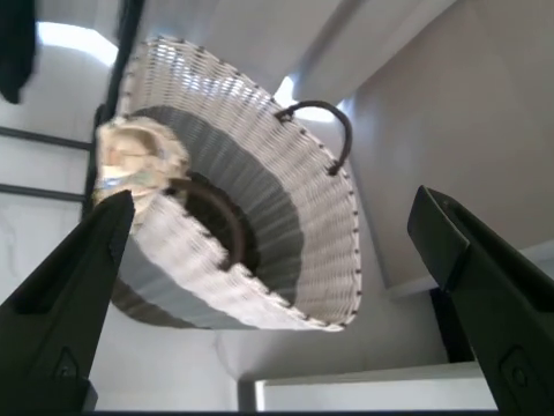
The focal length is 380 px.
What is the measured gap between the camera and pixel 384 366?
1.13 meters

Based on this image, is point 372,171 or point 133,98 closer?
point 133,98

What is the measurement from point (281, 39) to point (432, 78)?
1.649 ft

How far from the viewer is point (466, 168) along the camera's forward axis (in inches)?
43.22

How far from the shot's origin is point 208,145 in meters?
0.77

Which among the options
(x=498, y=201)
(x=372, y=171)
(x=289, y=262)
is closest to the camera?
(x=289, y=262)

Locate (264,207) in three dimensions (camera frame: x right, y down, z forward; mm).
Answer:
(-30, -2, 820)

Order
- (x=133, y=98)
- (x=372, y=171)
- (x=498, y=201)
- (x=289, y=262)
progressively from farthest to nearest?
1. (x=372, y=171)
2. (x=498, y=201)
3. (x=289, y=262)
4. (x=133, y=98)

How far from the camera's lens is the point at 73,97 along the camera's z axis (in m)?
0.90

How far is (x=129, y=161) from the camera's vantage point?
1.318 feet

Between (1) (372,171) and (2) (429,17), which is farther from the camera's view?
(1) (372,171)

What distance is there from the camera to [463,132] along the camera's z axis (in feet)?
3.65

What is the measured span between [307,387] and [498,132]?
835 millimetres

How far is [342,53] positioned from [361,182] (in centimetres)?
45.2

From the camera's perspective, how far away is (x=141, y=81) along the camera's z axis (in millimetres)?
611

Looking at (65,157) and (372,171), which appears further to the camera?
(372,171)

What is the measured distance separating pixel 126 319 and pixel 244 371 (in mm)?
309

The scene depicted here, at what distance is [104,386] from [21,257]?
0.32 meters

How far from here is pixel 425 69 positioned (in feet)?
3.98

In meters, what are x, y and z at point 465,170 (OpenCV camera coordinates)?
(0.529, -0.107, 1.100)

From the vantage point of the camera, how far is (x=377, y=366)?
3.667 feet

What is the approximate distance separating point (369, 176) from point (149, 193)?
1.05 m

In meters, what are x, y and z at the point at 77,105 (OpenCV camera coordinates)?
(-0.507, -0.261, 0.901)
